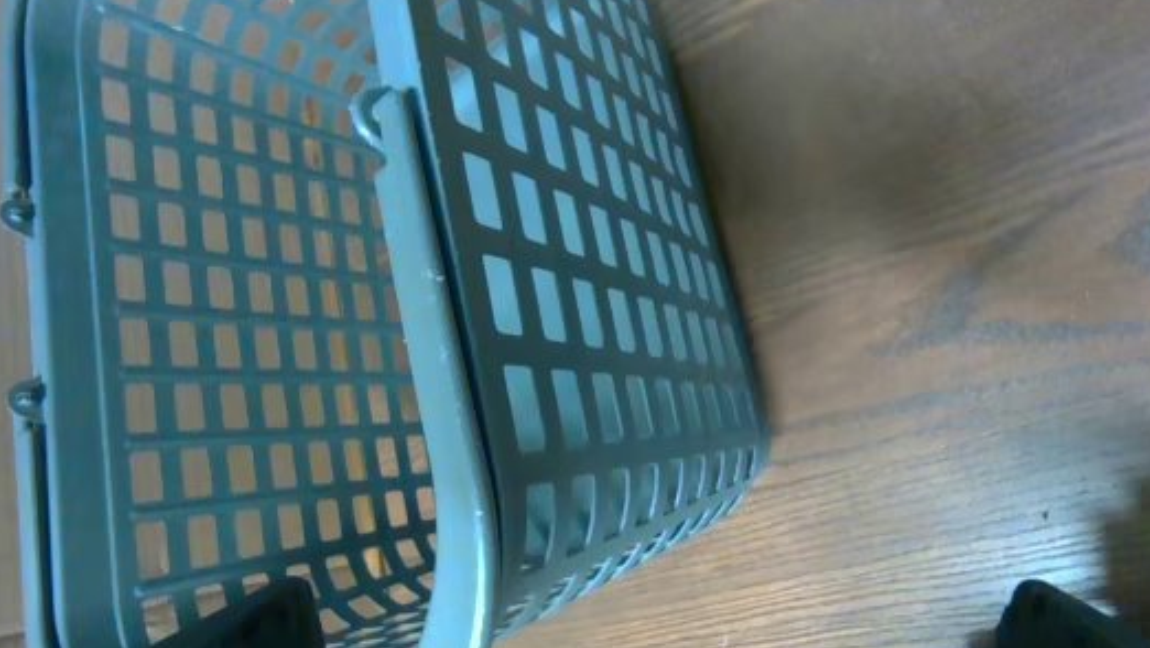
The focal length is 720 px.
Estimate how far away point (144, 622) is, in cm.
26.7
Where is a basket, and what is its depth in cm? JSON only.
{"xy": [342, 212], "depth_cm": 43.6}
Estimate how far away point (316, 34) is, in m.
0.417
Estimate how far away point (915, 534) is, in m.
0.371
